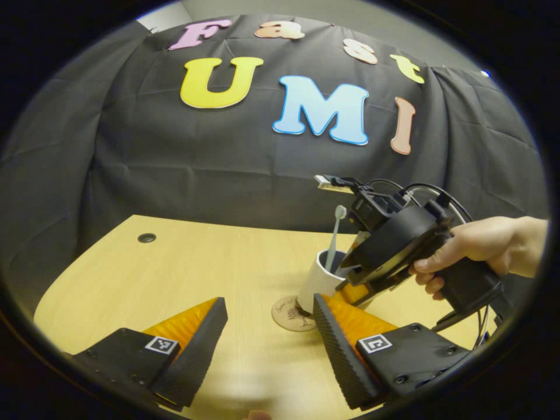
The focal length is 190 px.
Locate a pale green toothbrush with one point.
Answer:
(335,233)

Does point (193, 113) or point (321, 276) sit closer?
point (321, 276)

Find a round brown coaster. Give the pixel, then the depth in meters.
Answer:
(291, 314), 0.312 meters

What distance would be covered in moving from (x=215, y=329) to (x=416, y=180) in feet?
3.621

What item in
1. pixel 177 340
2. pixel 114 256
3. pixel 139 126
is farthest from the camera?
pixel 139 126

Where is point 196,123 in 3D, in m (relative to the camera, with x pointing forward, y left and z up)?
(0.629, 0.334, 0.404)

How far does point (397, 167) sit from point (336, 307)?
2.989ft

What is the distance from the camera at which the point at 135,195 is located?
0.663 meters

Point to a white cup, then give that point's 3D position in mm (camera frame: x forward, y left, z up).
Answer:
[318, 283], at (269, -63, -132)

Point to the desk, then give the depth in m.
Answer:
(177, 268), 0.385 m

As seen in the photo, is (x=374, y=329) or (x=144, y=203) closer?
(x=374, y=329)

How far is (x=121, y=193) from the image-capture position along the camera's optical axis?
64.4 cm

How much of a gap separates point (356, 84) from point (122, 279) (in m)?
1.171

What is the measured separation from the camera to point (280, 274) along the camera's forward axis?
448mm

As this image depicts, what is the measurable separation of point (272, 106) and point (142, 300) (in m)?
0.832

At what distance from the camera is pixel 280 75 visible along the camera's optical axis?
2.005 ft

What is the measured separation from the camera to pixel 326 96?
25.67 inches

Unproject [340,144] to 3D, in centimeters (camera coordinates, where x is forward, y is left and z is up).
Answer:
(72.0, -25.8, 31.3)

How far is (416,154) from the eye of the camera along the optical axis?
0.764m

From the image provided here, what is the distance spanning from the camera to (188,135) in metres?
0.638

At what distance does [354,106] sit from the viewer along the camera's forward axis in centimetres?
66.0
